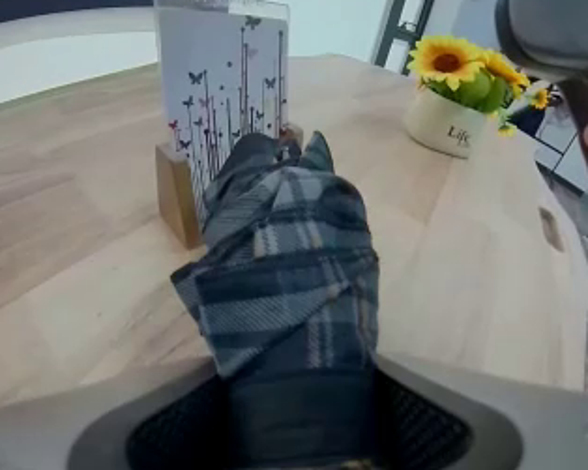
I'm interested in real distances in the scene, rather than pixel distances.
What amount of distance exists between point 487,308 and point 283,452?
192 mm

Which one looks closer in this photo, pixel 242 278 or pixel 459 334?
pixel 242 278

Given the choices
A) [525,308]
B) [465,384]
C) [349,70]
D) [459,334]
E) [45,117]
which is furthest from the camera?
[349,70]

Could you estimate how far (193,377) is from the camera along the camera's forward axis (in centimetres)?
8.7

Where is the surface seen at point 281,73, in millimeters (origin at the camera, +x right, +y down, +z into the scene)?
(-8, -107, 170)

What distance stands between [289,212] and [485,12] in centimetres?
389.2

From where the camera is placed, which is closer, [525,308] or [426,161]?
[525,308]

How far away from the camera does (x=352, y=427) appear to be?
3.25 inches

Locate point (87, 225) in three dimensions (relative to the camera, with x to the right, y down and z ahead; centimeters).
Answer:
(-14.5, -0.4, 17.1)

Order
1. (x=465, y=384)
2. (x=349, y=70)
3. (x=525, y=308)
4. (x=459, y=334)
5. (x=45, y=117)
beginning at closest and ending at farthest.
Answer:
(x=465, y=384), (x=459, y=334), (x=525, y=308), (x=45, y=117), (x=349, y=70)

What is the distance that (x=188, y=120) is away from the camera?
0.450 feet

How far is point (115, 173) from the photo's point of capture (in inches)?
8.48

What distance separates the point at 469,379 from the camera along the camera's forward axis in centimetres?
7.8

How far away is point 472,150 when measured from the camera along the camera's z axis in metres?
0.41

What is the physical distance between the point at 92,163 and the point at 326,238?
0.784 feet

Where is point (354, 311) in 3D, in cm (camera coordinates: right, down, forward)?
(2.0, 2.6, 9.2)

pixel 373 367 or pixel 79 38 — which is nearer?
pixel 373 367

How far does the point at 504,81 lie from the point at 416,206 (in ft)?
0.89

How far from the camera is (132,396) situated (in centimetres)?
7.1

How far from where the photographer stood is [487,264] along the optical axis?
232mm

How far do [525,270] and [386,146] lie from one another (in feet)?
0.75

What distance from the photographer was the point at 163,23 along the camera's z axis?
0.341 ft

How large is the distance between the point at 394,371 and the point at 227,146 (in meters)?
0.14
